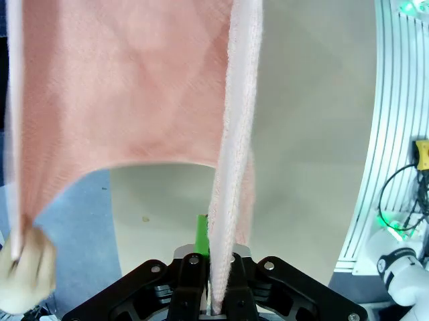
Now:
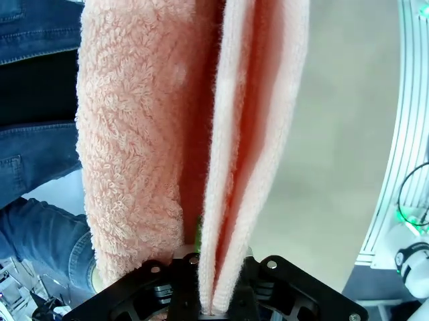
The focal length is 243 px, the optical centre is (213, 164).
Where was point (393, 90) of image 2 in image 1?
[368, 90]
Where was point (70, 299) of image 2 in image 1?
[56, 308]
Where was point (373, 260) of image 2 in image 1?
[355, 266]
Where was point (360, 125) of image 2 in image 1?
[333, 128]
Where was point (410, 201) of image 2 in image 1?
[392, 205]
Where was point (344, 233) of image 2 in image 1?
[320, 241]
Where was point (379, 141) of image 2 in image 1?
[355, 144]
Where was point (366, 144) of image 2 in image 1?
[340, 148]
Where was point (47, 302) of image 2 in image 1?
[33, 311]
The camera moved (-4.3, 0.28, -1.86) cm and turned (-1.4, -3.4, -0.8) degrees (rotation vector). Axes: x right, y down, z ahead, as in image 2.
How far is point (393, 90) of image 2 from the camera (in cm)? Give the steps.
In image 1: (368, 90)
Lens distortion: too large to triangulate
Depth by eye ≈ 40.8 cm
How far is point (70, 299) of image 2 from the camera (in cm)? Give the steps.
In image 1: (56, 308)
Lens distortion: too large to triangulate
Depth by eye ≈ 246.2 cm
